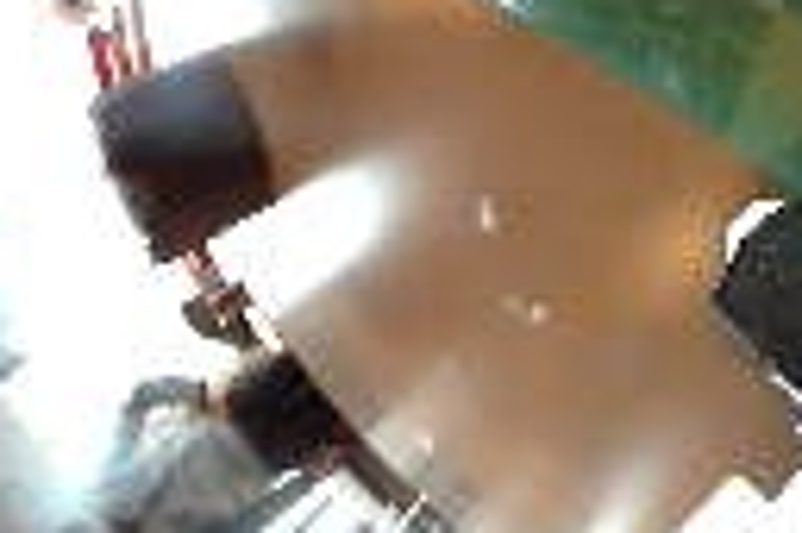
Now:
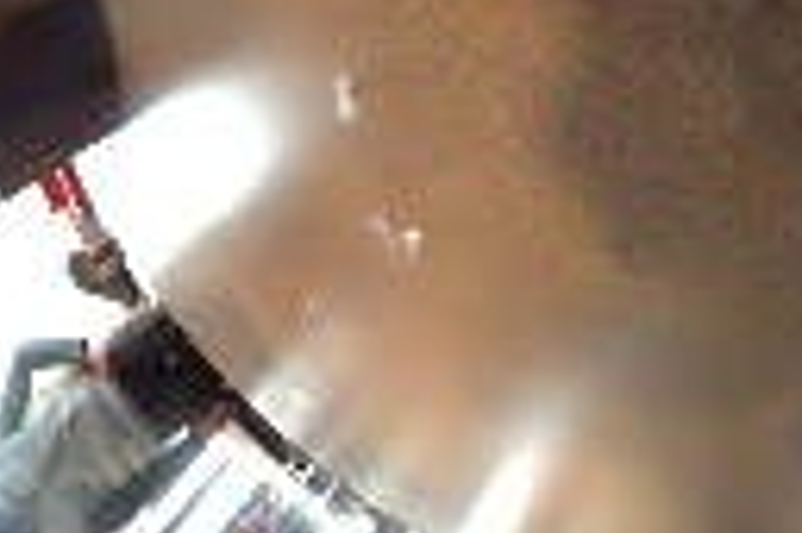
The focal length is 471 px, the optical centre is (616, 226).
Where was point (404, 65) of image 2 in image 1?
[530, 182]
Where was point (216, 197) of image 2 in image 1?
[358, 267]
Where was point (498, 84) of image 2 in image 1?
[606, 201]
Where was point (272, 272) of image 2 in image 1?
[407, 333]
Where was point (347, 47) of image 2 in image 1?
[483, 163]
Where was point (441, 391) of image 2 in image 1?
[554, 442]
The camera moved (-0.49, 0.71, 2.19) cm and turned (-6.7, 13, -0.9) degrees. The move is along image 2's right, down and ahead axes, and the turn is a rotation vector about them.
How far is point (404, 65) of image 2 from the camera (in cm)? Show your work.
In image 1: (530, 182)
Lens distortion: too large to triangulate
Estimated depth ≈ 8.8 cm
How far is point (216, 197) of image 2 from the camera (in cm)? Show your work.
In image 1: (358, 267)
Lens distortion: too large to triangulate
Estimated depth ≈ 16.2 cm
